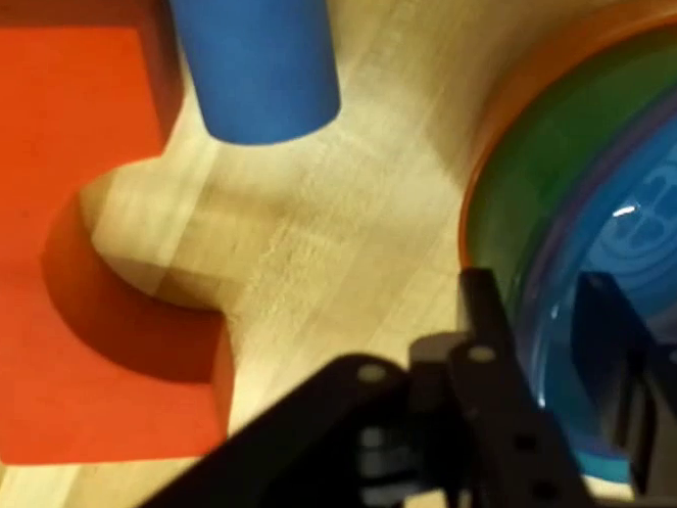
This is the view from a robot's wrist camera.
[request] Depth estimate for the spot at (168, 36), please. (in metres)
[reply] The depth is 0.209 metres.
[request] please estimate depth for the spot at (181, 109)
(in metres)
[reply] Around 0.235 metres.
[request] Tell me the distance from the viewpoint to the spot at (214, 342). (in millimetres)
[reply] Its depth is about 266 millimetres.
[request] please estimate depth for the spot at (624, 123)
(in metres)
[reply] It's roughly 0.146 metres from the lens.
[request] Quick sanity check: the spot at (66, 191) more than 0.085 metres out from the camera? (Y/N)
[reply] Y.
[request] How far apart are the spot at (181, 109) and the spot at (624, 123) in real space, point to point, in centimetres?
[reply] About 13.9 centimetres apart.
